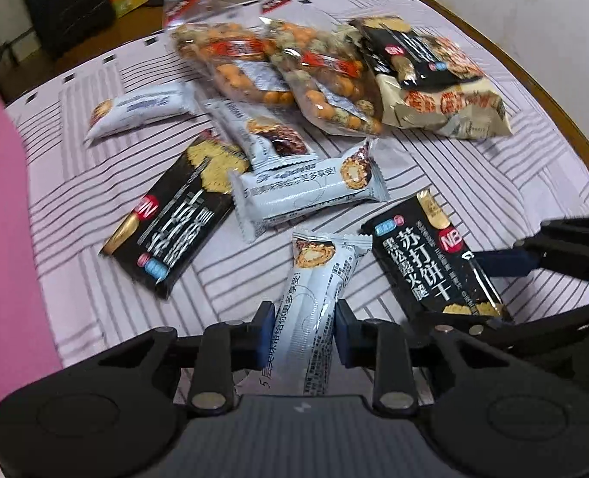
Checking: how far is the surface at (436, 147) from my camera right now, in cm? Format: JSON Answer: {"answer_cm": 26.0}
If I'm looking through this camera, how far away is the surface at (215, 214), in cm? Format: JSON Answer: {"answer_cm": 20.0}
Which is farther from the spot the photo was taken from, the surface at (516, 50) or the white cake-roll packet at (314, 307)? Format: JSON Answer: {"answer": "surface at (516, 50)"}
